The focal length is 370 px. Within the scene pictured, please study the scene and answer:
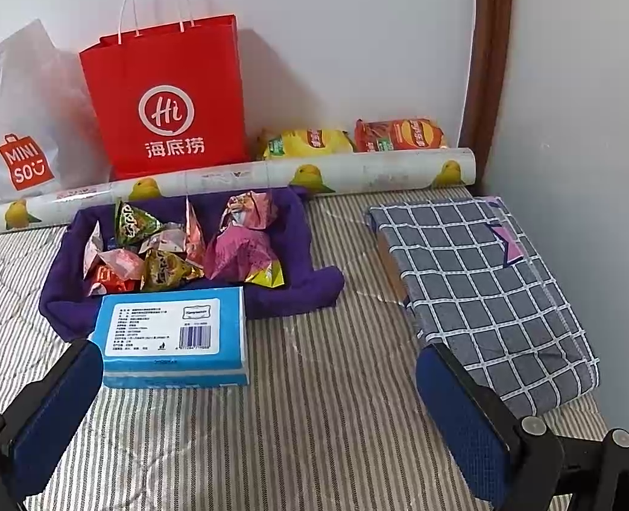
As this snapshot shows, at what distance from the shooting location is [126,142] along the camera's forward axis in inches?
19.87

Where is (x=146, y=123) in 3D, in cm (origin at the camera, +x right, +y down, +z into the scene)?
(-24.7, -19.8, 49.0)

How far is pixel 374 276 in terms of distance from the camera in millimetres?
474

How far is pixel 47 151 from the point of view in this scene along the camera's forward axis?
449 mm

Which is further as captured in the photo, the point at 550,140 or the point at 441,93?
the point at 441,93

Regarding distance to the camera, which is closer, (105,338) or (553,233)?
(105,338)

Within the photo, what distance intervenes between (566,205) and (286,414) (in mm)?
537

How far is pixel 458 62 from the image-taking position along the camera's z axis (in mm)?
629

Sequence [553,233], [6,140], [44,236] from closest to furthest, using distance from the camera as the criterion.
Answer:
[6,140] → [44,236] → [553,233]

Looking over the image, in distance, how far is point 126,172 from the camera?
0.55m

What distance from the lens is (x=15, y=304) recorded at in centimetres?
39.9

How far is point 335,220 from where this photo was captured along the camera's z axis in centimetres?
55.3

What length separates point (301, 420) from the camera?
333 mm

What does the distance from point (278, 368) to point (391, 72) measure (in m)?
0.55

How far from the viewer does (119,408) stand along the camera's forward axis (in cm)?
32.2

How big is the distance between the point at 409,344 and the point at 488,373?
9.8cm

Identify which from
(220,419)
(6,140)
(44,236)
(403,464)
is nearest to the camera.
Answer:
(403,464)

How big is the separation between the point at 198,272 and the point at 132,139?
0.25m

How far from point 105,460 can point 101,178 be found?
460 millimetres

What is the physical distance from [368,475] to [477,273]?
0.908 feet

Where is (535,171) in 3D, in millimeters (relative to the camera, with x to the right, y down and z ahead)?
(410, -144, 581)

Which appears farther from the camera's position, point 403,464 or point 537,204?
point 537,204

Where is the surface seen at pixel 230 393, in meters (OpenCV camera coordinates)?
(-0.082, 0.140, 0.352)
